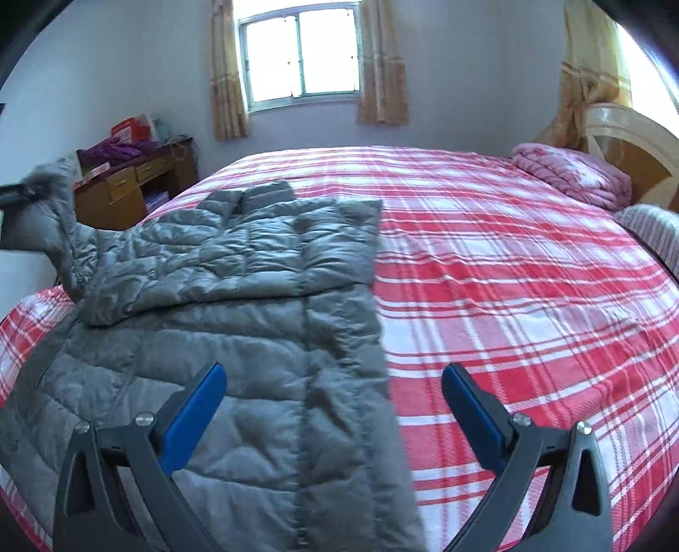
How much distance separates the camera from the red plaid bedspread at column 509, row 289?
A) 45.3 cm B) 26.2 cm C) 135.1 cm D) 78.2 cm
B) 26.2 cm

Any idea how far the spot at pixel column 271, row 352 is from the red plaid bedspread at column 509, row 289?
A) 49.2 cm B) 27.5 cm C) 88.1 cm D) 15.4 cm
B) 27.5 cm

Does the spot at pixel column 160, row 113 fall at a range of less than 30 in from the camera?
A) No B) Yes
A) No

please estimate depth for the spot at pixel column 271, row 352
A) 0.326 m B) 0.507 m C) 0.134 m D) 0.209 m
D) 0.209 m

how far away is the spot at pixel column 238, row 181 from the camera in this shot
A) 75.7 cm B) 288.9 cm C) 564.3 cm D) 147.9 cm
A) 75.7 cm

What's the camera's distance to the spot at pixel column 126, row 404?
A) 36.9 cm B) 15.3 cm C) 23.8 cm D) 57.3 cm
B) 15.3 cm

